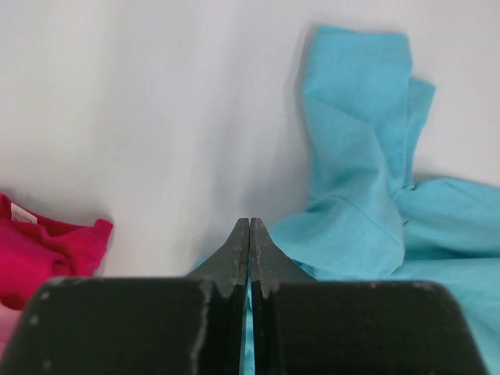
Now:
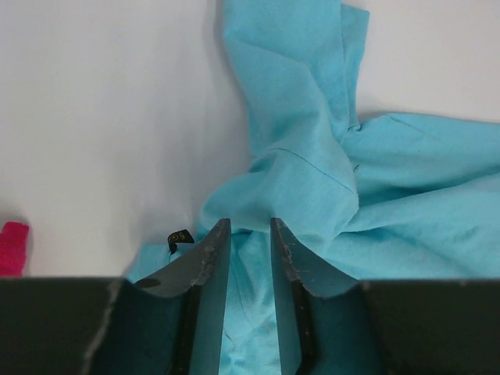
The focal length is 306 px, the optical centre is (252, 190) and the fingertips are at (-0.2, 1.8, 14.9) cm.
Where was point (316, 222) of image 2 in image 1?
[362, 267]
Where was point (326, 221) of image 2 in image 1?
[372, 268]
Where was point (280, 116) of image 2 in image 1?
[342, 168]
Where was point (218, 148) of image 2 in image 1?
[282, 186]
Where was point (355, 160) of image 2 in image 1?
[405, 216]
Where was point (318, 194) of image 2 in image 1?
[368, 242]
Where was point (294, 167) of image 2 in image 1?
[350, 215]
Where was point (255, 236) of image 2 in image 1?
[304, 268]
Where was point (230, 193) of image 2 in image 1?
[289, 228]
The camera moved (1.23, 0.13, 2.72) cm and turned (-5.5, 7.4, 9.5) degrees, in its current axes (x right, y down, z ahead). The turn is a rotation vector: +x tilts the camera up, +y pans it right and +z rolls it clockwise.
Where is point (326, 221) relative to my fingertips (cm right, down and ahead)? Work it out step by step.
Same point in image 1: (372, 268)
Lens distortion: small
Corrected for the turn = (372, 268) rotated by (5.5, -7.4, -9.5) degrees = (335, 219)
Parallax in x = 335 - 326 = 9 px, too small to triangulate
Estimated depth ≈ 16.7 cm
Right of the camera = (x - centre x) × depth / focal length = (326 - 252) × 16.7 / 306 = 4.0 cm
Down from the camera = (y - centre y) × depth / focal length = (221 - 190) × 16.7 / 306 = 1.7 cm
From the fingertips = (right, down, depth) - fingertips = (4.0, 1.7, 16.7) - (-0.2, 1.8, 14.9) = (4.2, -0.1, 1.8) cm
Between the fingers? maybe
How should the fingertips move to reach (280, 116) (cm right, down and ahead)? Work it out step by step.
Same point in image 1: (342, 168)
Lens distortion: small, but the parallax is too slight for a reliable depth
Estimated depth ≈ 18.1 cm
Right of the camera = (x - centre x) × depth / focal length = (280 - 252) × 18.1 / 306 = 1.7 cm
Down from the camera = (y - centre y) × depth / focal length = (116 - 190) × 18.1 / 306 = -4.4 cm
From the fingertips = (right, down, depth) - fingertips = (1.7, -4.4, 18.1) - (-0.2, 1.8, 14.9) = (1.9, -6.2, 3.2) cm
Between the fingers? no
